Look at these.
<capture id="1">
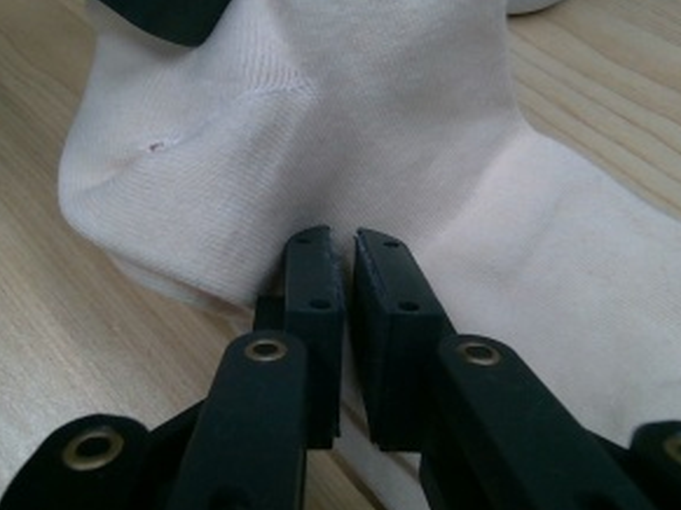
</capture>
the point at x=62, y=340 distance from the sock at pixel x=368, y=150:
77 mm
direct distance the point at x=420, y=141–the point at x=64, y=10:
133 mm
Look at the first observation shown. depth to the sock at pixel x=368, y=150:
96 mm
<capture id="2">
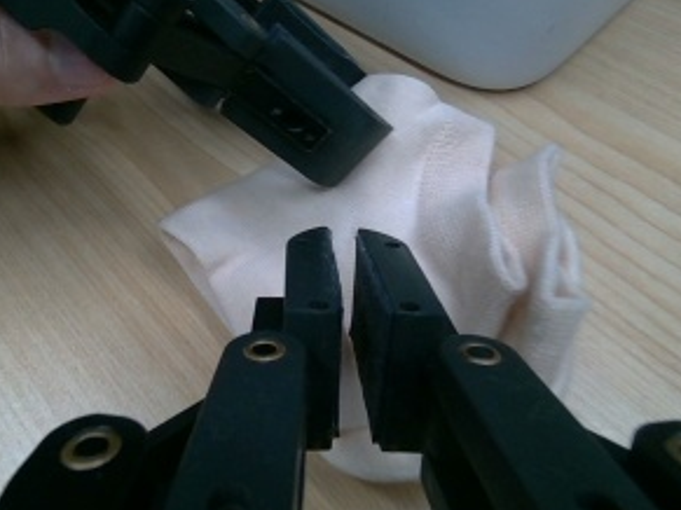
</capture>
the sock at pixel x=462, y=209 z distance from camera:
118 mm
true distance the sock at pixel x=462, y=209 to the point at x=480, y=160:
22 mm
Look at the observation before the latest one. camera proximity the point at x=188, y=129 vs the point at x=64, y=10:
the point at x=188, y=129
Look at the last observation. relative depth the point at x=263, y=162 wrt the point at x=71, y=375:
41 mm
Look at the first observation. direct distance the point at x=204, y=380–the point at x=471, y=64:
83 mm
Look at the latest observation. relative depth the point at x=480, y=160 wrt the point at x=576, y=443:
78 mm
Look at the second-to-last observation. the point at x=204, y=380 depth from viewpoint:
104 mm
